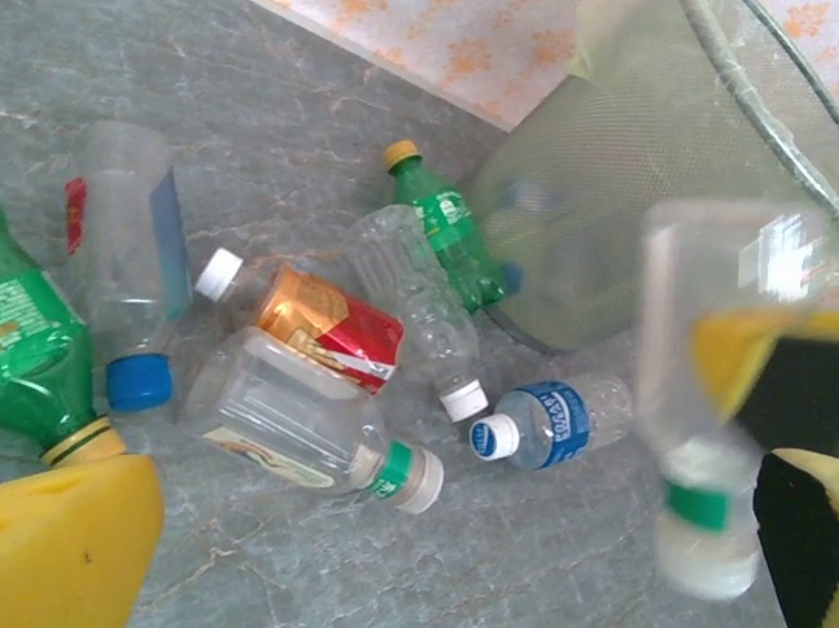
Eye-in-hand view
Input: If the picture were rotated 270 degrees clockwise, would the yellow-orange cap @ (x=98, y=441) appear above or below the soda-labelled bottle @ (x=445, y=217)?
Output: Below.
Input: If depth keying removed only the more distant of the yellow-orange cap @ (x=98, y=441) and the soda-labelled bottle @ (x=445, y=217), would the soda-labelled bottle @ (x=445, y=217) stay in the picture?
Output: No.
Input: Sorting by position in the frame with the lowest in the image listed first, which of the yellow-orange cap @ (x=98, y=441) or the soda-labelled bottle @ (x=445, y=217) comes first?
Output: The yellow-orange cap.
Input: If a robot used the soda-labelled bottle @ (x=445, y=217)'s position as its estimate of where the yellow-orange cap @ (x=98, y=441) is, which way would that estimate be off in the image, left or right?
Output: Right.
